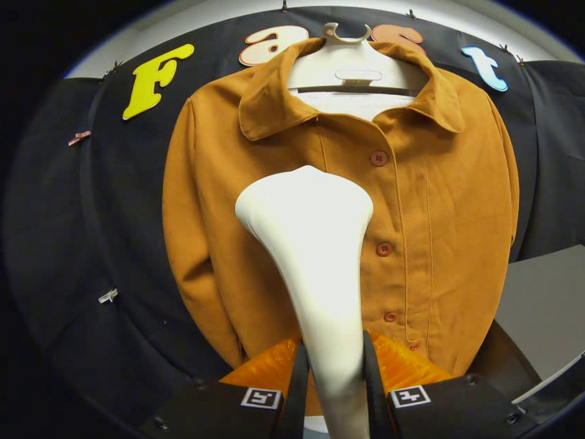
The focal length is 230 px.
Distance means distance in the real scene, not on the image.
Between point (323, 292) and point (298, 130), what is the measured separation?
16.1 cm

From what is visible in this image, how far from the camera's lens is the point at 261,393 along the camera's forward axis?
0.199 ft

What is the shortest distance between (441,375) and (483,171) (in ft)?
0.82

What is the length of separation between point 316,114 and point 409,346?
32.2cm

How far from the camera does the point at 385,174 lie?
19.9cm

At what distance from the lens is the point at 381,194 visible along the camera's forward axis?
8.08 inches

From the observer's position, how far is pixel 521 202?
0.60 metres

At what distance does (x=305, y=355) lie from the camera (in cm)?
10.6

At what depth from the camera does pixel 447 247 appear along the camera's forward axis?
20.9 centimetres

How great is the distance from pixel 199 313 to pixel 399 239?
24.5cm

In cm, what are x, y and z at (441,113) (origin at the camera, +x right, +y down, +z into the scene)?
(14.0, -12.8, 17.0)

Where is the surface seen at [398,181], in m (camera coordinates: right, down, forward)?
(0.101, -0.044, 0.203)

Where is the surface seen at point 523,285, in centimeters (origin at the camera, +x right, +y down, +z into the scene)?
(41.8, 13.2, 23.7)

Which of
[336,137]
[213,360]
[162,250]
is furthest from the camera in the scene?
[213,360]

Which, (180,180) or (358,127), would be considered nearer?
(358,127)

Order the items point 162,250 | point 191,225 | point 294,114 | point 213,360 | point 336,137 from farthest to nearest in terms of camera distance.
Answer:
point 213,360 → point 162,250 → point 191,225 → point 336,137 → point 294,114

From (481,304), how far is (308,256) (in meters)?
0.27

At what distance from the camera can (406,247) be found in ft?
0.70

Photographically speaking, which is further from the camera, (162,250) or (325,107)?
(162,250)

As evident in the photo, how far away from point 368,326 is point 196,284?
206 millimetres

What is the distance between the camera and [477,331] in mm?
201

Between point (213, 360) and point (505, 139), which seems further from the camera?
point (213, 360)

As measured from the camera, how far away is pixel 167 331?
78.1cm
